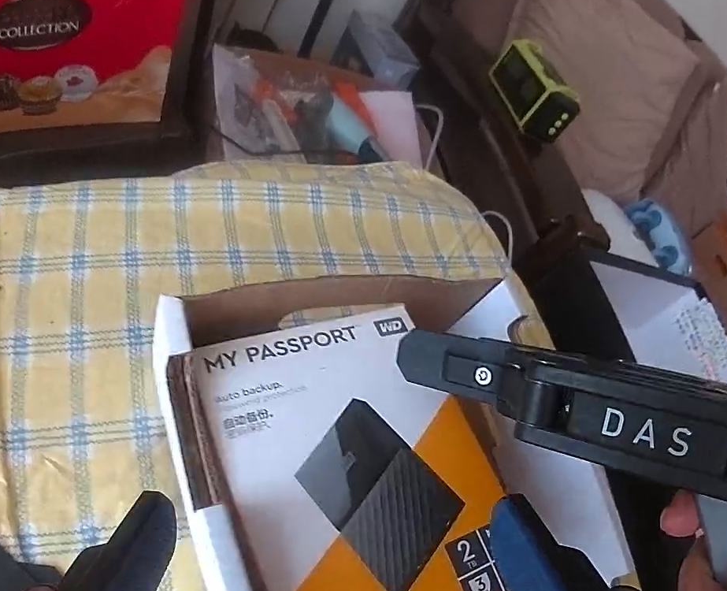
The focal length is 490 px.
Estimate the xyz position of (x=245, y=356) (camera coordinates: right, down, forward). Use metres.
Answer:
(-0.046, 0.023, 0.186)

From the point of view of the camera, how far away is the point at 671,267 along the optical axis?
847 mm

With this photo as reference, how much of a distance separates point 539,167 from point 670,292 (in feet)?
0.733

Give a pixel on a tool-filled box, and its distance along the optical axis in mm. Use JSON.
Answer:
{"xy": [320, 100], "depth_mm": 650}

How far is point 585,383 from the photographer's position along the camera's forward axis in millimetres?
96

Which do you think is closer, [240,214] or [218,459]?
[218,459]

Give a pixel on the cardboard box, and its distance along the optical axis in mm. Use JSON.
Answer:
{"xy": [179, 415], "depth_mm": 156}

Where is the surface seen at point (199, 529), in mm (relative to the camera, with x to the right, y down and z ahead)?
(-51, 71, 132)

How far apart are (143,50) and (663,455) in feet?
1.940

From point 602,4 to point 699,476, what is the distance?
1.006 meters

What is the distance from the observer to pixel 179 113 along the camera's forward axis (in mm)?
590

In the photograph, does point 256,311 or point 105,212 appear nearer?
point 256,311

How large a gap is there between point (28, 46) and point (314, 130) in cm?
38.3

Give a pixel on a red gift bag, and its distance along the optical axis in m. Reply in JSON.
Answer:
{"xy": [45, 45], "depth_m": 0.397}

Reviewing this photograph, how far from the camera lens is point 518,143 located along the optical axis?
589mm

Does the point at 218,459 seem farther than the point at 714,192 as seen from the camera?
No

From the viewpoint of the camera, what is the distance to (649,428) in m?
0.085

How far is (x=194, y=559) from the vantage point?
0.558ft

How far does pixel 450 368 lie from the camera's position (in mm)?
148

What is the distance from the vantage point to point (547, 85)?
0.550 meters

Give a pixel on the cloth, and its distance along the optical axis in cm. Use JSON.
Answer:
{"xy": [21, 305], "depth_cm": 19.8}
